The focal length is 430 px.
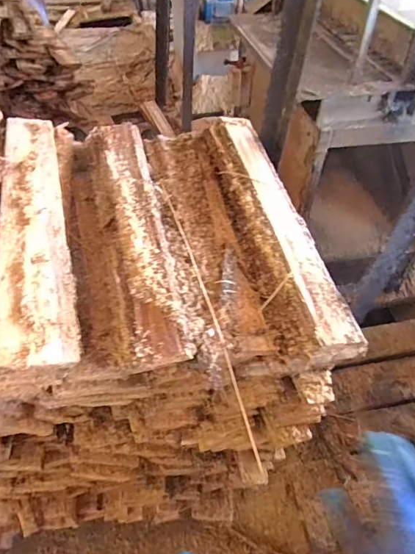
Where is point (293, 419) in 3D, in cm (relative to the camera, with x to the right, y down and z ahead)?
(13.4, 22.1, 67.0)

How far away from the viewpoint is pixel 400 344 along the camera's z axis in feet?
5.142

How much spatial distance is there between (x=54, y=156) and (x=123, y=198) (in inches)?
7.02

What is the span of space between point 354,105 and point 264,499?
1.117 meters

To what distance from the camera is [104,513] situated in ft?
3.326

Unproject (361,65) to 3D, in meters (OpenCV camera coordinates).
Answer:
(0.384, -0.528, 1.088)

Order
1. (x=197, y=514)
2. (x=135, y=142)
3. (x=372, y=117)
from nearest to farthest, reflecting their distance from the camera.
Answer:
1. (x=135, y=142)
2. (x=197, y=514)
3. (x=372, y=117)

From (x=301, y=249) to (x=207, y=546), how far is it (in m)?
0.982

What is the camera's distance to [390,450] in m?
0.426

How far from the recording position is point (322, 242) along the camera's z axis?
154.6 centimetres

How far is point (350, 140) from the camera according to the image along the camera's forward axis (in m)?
1.219

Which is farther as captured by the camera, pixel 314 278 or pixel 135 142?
pixel 135 142

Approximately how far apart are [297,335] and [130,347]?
8.28 inches

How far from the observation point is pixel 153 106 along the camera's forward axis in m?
2.387

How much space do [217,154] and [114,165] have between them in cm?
19.3

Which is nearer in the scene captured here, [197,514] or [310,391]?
[310,391]

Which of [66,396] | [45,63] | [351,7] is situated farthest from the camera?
[45,63]

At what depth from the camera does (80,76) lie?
72.50 inches

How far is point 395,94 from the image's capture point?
3.815 feet

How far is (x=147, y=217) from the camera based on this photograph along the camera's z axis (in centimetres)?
64.7

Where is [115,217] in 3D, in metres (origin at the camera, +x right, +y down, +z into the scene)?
(-0.139, -0.090, 0.651)

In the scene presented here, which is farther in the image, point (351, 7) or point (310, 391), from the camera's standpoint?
point (351, 7)

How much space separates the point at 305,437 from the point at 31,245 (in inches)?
19.74
